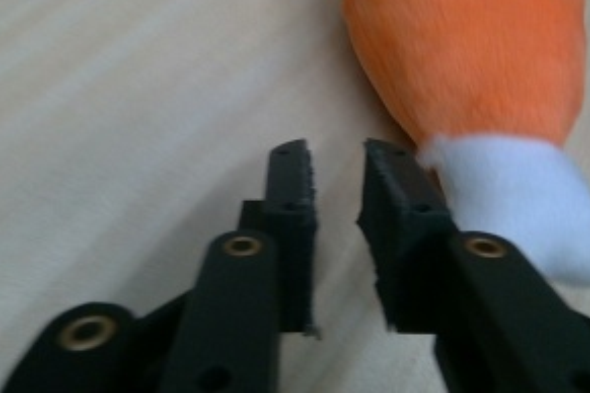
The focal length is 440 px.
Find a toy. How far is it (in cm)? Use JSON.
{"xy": [465, 19], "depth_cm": 11.9}
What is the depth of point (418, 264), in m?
0.08
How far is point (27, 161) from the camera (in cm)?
12.3
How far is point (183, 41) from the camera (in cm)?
14.8
